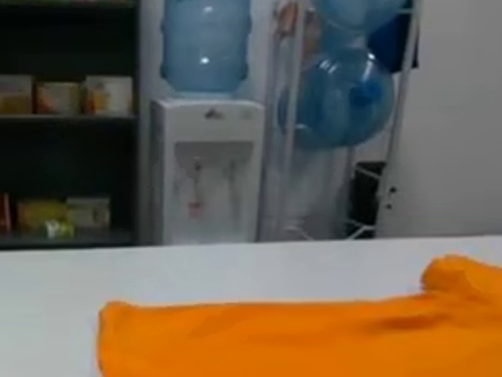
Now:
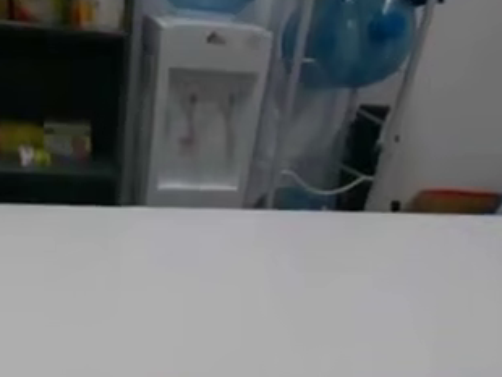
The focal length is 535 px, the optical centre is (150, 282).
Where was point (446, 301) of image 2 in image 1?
[377, 299]
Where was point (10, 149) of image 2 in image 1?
[38, 224]
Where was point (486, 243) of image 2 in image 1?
[425, 258]
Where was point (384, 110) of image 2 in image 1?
[379, 166]
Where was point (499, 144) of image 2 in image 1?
[498, 189]
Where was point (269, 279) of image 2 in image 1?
[233, 291]
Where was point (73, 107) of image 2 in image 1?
[93, 184]
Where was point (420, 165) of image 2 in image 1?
[423, 214]
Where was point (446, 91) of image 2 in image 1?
[438, 144]
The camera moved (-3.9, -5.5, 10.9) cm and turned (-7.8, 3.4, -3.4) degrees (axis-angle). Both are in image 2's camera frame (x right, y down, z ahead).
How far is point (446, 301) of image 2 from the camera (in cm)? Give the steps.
In image 1: (377, 299)
Lens distortion: small
Corrected for the turn = (377, 299) rotated by (7.8, -3.4, 3.4) degrees = (342, 239)
Disparity in x = 342 - 446 = -104 px
Pixels from centre = 342 - 150 = 192 px
Depth = (focal length · move right - pixels from centre · move ahead) / disparity = (535 · (-3.9) - 192 · 10.9) / (-104) = (-2086.5 - 2092.8) / (-104) = -4179.3 / (-104) = 40.2 cm
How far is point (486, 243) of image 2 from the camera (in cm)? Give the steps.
In image 1: (425, 258)
Lens distortion: small
Corrected for the turn = (425, 258) rotated by (7.8, -3.4, 3.4) degrees = (392, 201)
Disparity in x = 392 - 486 = -94 px
Pixels from centre = 392 - 150 = 242 px
Depth = (focal length · move right - pixels from centre · move ahead) / disparity = (535 · (-3.9) - 242 · 10.9) / (-94) = (-2086.5 - 2637.8) / (-94) = -4724.3 / (-94) = 50.3 cm
